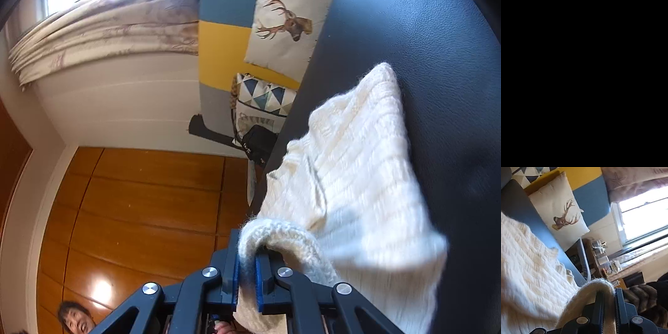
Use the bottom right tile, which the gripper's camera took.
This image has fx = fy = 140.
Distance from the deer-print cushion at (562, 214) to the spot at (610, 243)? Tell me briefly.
The Euclidean distance from the spot at (610, 243) to the deer-print cushion at (562, 214) measures 109.5 centimetres.

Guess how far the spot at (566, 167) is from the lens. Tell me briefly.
Relative to the camera, the spot at (566, 167) sits at a depth of 79.2 centimetres.

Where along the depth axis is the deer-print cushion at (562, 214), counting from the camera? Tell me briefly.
From the lens, the deer-print cushion at (562, 214) is about 86.2 centimetres away.

